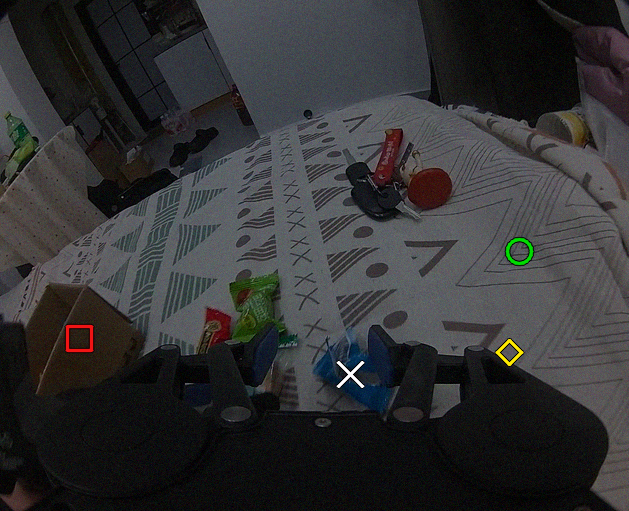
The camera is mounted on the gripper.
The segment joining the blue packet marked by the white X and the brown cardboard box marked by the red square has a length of 24.9 centimetres.
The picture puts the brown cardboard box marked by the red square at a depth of 19.9 centimetres.
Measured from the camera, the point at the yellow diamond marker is 16.2 centimetres away.
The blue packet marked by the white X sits 17.5 centimetres from the camera.
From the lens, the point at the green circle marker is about 19.3 centimetres away.
